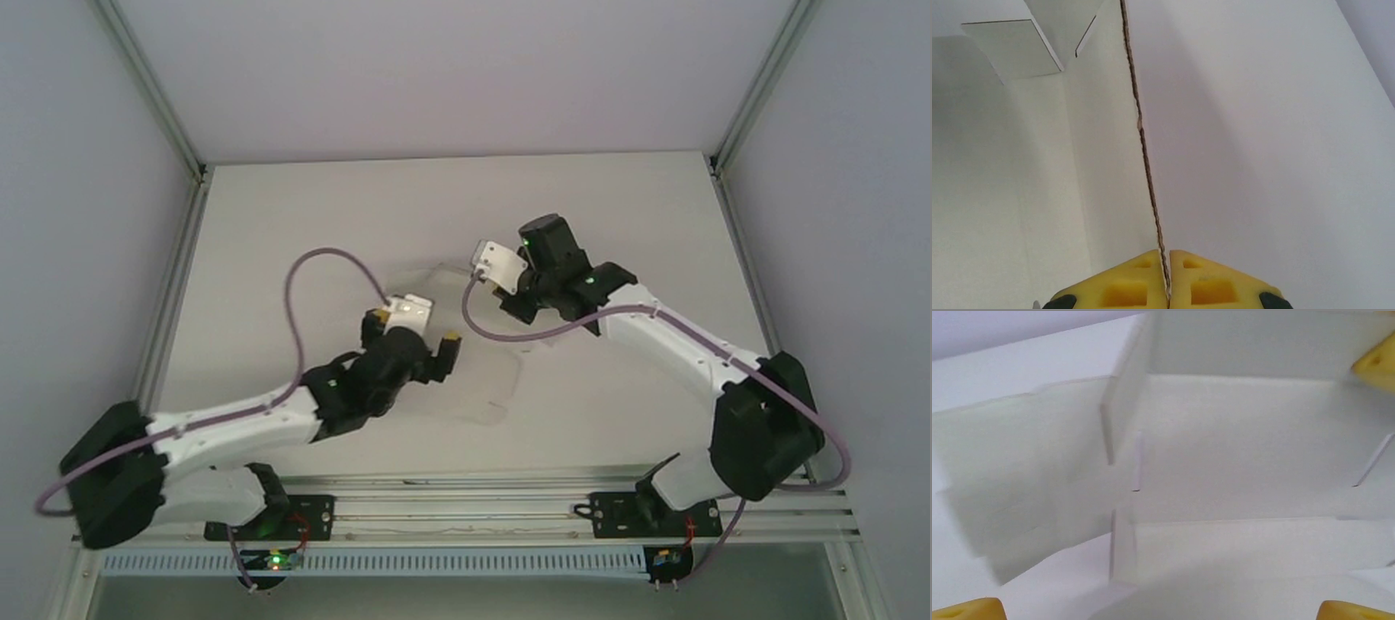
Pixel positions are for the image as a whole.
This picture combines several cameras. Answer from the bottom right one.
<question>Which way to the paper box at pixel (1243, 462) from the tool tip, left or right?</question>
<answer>Right</answer>
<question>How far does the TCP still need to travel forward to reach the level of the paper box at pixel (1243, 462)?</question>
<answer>12.1cm</answer>
